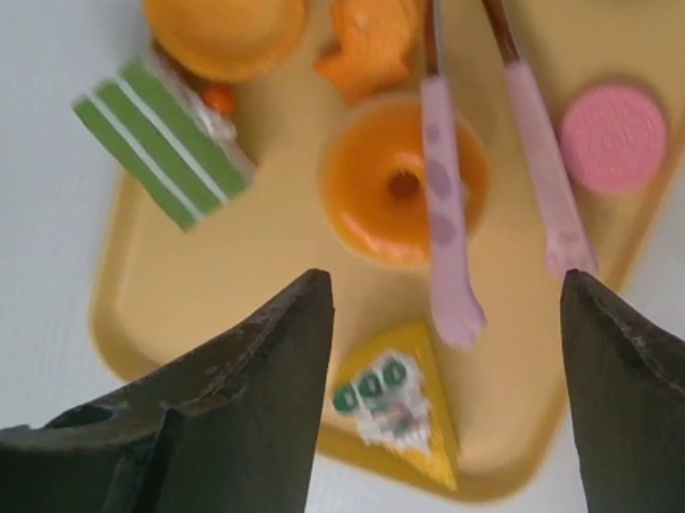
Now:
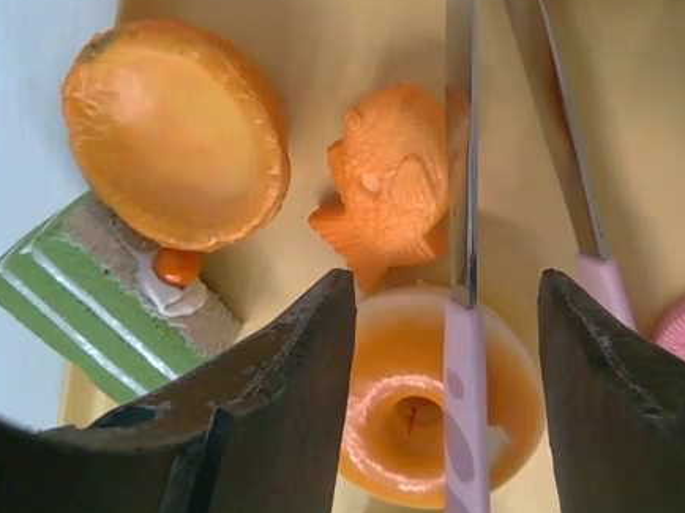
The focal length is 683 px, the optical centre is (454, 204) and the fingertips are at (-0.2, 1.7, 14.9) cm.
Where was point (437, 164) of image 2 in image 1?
[410, 0]
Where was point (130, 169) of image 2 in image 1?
[187, 25]
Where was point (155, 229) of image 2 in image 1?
[205, 66]
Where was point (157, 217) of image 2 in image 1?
[207, 57]
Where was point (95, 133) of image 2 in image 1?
out of view
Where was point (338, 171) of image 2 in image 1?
[338, 18]
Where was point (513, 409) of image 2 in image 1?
[470, 172]
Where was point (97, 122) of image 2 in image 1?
out of view
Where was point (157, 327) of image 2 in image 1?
[205, 144]
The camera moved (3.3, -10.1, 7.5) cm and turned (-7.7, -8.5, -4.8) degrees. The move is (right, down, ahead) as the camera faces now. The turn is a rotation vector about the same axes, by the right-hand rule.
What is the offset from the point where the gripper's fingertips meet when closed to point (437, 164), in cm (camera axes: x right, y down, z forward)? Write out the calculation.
In image 1: (410, 0)
Lens distortion: small
Without the rotation = (410, 0) rotated by (7.7, 8.5, 4.8) degrees = (534, -105)
Disparity in y = -105 - 164 = -269 px
Pixels from centre = -105 - 204 = -309 px
Depth = (focal length × move down - pixels from centre × move ahead) / disparity = (683 × (-10.1) - (-309) × 7.5) / (-269) = (-6898.3 - (-2317.5)) / (-269) = -4580.8 / (-269) = 17.0 cm
Right of the camera = (x - centre x) × depth / focal length = (437 - 454) × 17.0 / 683 = -0.4 cm
Down from the camera = (y - centre y) × depth / focal length = (164 - 204) × 17.0 / 683 = -1.0 cm
From the fingertips = (right, down, depth) - fingertips = (-0.4, -1.0, 17.0) - (-0.2, 1.7, 14.9) = (-0.2, -2.7, 2.1) cm
Between the fingers? no
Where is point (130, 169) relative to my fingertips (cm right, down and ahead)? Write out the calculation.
In image 1: (187, 25)
Lens distortion: small
Without the rotation = (187, 25) rotated by (7.7, 8.5, 4.8) degrees = (308, -85)
Disparity in y = -85 - 169 = -254 px
Pixels from centre = -85 - 204 = -289 px
Depth = (focal length × move down - pixels from centre × move ahead) / disparity = (683 × (-10.1) - (-289) × 7.5) / (-254) = (-6898.3 - (-2167.5)) / (-254) = -4730.8 / (-254) = 18.6 cm
Right of the camera = (x - centre x) × depth / focal length = (130 - 454) × 18.6 / 683 = -8.8 cm
Down from the camera = (y - centre y) × depth / focal length = (169 - 204) × 18.6 / 683 = -1.0 cm
From the fingertips = (right, down, depth) - fingertips = (-8.8, -1.0, 18.6) - (-0.2, 1.7, 14.9) = (-8.6, -2.7, 3.7) cm
Between the fingers? no
